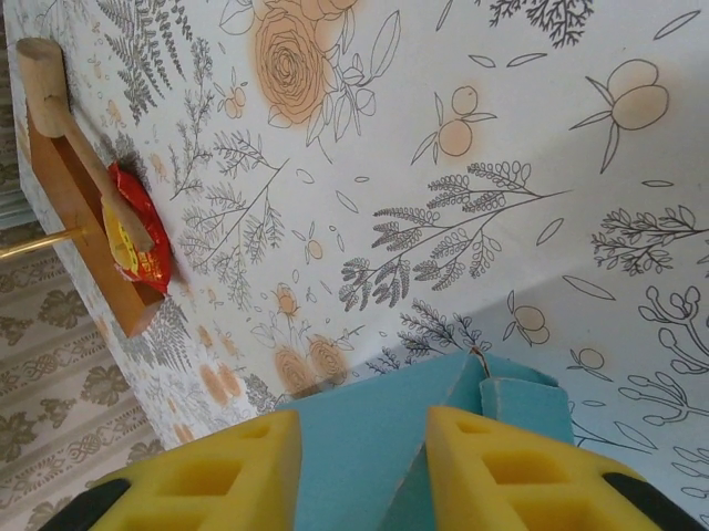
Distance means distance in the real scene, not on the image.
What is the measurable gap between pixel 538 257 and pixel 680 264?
0.034 meters

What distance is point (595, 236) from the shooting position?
113mm

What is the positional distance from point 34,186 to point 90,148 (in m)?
0.346

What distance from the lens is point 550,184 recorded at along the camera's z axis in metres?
0.116

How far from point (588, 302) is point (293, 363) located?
177 millimetres

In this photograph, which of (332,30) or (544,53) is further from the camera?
(332,30)

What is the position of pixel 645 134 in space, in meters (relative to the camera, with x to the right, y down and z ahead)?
(0.065, -0.030, 0.097)

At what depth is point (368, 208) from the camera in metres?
0.166

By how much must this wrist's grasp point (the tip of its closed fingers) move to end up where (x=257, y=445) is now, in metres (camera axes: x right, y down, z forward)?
(-0.018, -0.005, -0.019)

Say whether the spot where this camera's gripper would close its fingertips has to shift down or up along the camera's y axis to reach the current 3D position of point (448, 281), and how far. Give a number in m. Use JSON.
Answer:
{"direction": "up", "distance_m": 0.030}

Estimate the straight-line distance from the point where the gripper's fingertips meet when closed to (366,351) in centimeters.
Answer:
10.8

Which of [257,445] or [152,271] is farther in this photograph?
[152,271]

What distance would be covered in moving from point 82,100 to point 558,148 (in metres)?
0.357

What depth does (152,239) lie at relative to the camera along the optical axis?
29.9 centimetres

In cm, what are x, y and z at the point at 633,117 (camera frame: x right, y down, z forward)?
(6.3, -3.4, 9.8)

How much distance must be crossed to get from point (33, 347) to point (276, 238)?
0.651 meters

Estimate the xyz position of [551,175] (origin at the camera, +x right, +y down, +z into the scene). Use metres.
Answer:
(0.052, -0.024, 0.115)

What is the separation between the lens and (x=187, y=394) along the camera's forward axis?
1.444 feet

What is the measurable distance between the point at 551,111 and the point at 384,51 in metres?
0.056

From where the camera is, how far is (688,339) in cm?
10.7

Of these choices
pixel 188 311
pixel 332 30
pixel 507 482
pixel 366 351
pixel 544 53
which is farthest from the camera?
pixel 188 311

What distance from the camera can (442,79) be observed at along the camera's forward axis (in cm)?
12.6

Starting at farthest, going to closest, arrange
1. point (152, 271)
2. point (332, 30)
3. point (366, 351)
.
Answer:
point (152, 271) → point (366, 351) → point (332, 30)

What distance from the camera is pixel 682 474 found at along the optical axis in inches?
4.75

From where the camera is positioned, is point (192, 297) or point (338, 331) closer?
point (338, 331)

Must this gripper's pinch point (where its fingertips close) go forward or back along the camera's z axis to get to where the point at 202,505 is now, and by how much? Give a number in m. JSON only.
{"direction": "back", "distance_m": 0.034}

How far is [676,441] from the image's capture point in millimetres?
119
